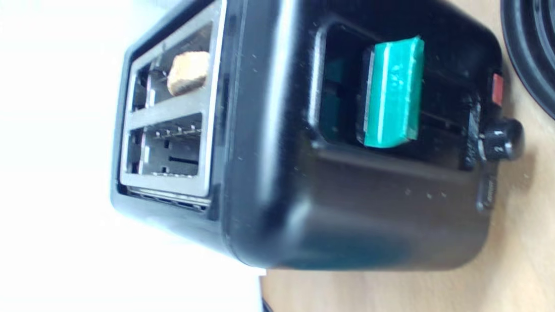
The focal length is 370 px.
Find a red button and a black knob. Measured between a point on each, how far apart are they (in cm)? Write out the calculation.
Red button: at (497, 89), depth ≈ 29.3 cm
Black knob: at (501, 139), depth ≈ 27.6 cm
Difference in the image plane ≈ 4.2 cm
Depth difference = 29.3 - 27.6 = 1.7 cm
Distance = √(difference in the image plane² + depth difference²) = √(4.2² + 1.7²) = 4.5 cm
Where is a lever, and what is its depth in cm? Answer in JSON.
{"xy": [390, 93], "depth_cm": 19.2}
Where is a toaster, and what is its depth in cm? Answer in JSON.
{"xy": [343, 202], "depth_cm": 20.1}
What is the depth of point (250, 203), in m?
0.20
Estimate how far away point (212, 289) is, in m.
0.50
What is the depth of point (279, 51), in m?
0.19
